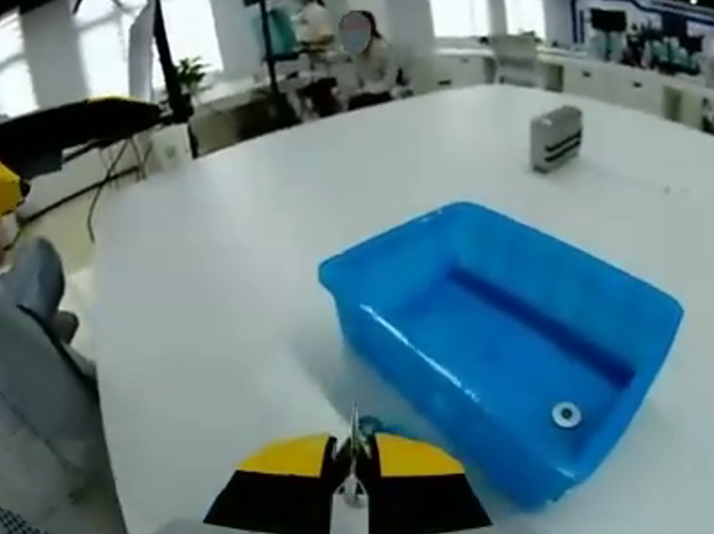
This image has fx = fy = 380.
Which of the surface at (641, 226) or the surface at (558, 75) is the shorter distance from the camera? surface at (641, 226)
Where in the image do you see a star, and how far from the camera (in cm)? Not found
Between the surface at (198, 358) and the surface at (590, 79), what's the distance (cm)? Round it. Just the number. 277
